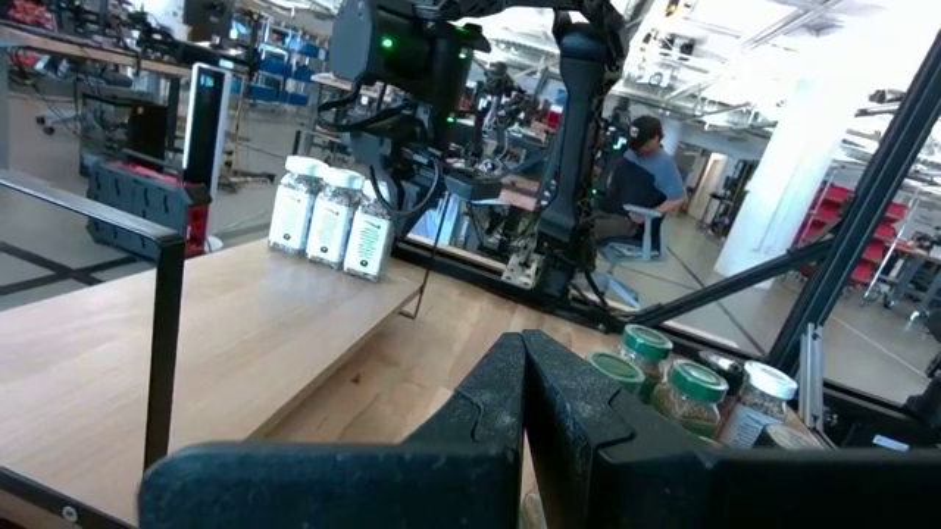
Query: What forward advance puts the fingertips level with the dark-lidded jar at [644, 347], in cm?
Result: approx. 27.3 centimeters
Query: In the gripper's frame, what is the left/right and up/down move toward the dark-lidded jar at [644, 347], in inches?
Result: right: 5.5 inches / down: 6.0 inches
